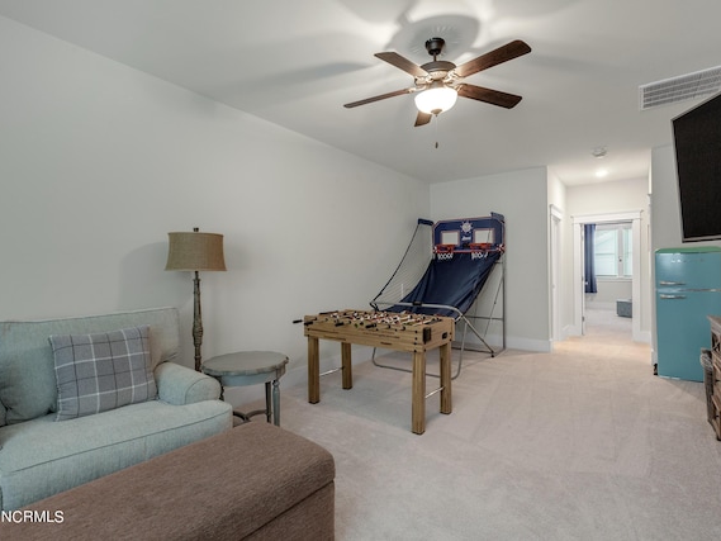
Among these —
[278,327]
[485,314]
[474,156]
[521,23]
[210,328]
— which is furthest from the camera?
[485,314]

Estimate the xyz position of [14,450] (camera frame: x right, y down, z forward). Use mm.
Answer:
(-1363, 709, 1424)

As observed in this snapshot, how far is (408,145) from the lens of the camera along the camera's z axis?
4.08m

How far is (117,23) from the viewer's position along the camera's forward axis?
2.03m

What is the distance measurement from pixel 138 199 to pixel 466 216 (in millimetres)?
4463

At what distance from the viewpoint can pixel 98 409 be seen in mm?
1803

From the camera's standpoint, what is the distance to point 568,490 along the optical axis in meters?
1.93

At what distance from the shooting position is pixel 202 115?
9.54 ft

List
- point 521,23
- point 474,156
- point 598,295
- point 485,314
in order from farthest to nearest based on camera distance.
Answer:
point 598,295
point 485,314
point 474,156
point 521,23

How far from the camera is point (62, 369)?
5.87 ft

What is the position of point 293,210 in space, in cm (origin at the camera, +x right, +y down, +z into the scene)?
(-67, -60, 365)

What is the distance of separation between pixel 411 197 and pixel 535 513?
14.4 ft

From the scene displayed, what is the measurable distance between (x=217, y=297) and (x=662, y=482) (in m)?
3.13

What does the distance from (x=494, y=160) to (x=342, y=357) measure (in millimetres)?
3165

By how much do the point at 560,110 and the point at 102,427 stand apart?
3932mm

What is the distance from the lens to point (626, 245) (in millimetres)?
9270

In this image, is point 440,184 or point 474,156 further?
point 440,184

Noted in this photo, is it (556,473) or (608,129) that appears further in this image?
(608,129)

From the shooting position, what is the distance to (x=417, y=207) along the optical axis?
223 inches

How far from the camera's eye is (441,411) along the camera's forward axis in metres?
2.97

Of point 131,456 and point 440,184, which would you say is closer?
point 131,456

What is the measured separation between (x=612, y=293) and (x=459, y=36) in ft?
31.4

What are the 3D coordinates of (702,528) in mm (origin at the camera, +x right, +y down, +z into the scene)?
(1516, 1146, 1639)
